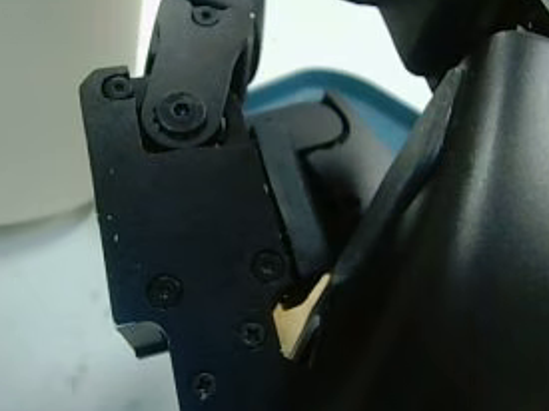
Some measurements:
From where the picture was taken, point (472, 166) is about six centimetres away.
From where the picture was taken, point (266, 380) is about seven centimetres away.
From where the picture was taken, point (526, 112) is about six centimetres away.
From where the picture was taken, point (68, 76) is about eighteen centimetres away.
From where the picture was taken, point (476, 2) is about nine centimetres away.
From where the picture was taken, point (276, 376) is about seven centimetres away.
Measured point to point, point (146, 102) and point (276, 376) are four centimetres apart.
